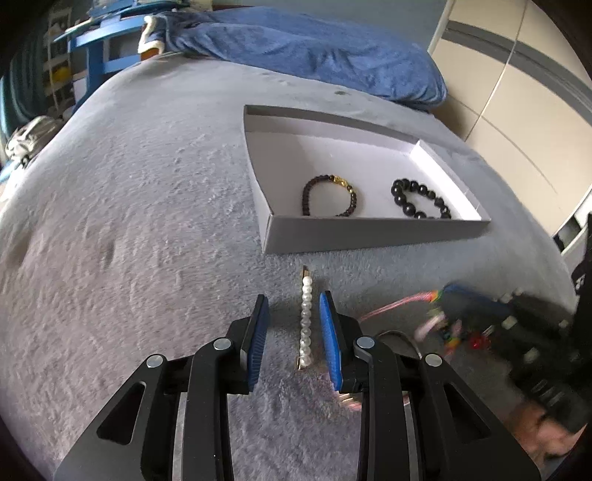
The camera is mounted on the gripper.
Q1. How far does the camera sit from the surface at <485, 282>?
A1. 0.190 m

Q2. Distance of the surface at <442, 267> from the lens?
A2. 0.185 m

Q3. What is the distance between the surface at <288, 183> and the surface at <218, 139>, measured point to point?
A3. 0.108 m

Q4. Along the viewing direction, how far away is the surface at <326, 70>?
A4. 0.722 m

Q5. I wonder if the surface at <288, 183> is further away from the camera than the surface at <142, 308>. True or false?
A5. true

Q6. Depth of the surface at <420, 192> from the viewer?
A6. 0.252 m

